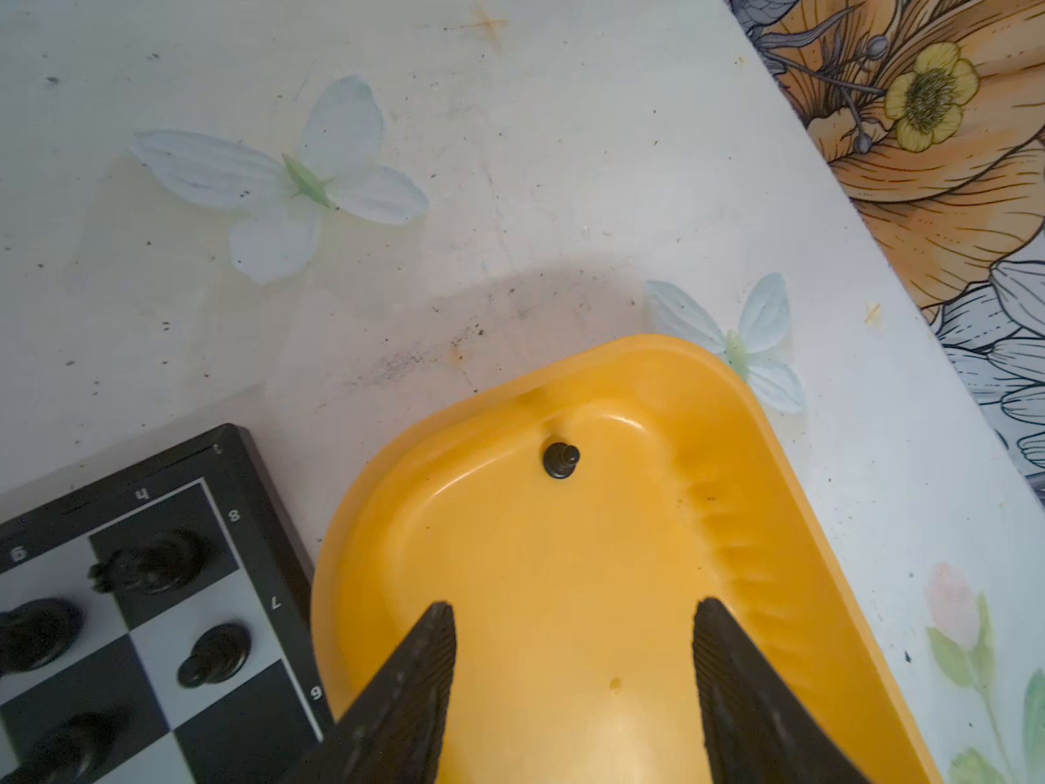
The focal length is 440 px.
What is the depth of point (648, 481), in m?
0.220
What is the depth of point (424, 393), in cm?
20.1
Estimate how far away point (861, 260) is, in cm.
32.0
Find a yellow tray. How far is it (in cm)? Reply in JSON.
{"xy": [573, 567], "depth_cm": 19.8}
